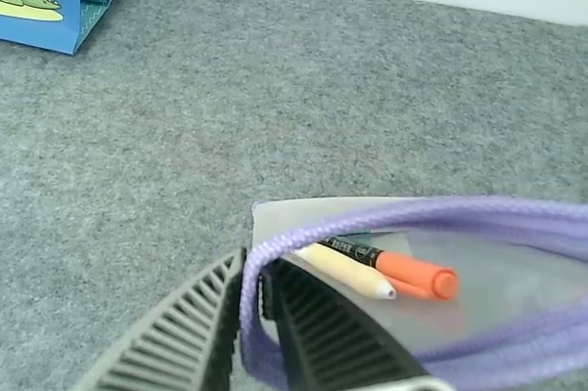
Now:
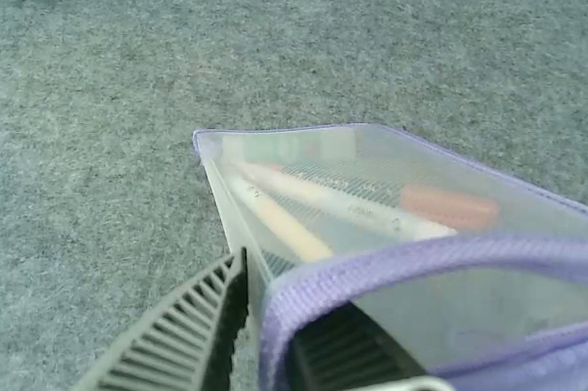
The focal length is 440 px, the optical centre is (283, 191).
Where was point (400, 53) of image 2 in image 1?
[387, 108]
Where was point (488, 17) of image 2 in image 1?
[466, 75]
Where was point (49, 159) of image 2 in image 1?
[65, 205]
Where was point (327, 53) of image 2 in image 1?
[320, 108]
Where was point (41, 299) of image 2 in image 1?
[53, 337]
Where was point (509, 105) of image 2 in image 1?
[488, 154]
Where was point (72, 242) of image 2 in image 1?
[84, 283]
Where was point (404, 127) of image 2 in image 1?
[392, 175]
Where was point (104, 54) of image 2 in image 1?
[117, 110]
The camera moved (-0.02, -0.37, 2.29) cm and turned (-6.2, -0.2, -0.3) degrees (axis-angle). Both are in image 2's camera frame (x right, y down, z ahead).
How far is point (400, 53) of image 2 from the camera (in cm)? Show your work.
In image 1: (387, 108)
Lens distortion: small
With the camera's turn undone = (387, 108) rotated by (6.2, 0.2, 0.3) degrees = (392, 58)
Shift in x = 392 - 400 = -8 px, too small to triangulate
Estimated depth: about 33.6 cm
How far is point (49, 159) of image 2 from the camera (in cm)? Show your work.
In image 1: (65, 205)
Lens distortion: small
With the camera's turn undone = (65, 205) rotated by (6.2, 0.2, 0.3) degrees = (66, 156)
Shift in x = 66 - 49 = 17 px
Pixels from centre = 66 - 283 = -217 px
Depth = (focal length * move right - pixels from centre * move ahead) / shift = (440 * (-0.02) - (-217) * 2.29) / 17 = (-8.8 - (-496.93)) / 17 = 488.13 / 17 = 28.7 cm
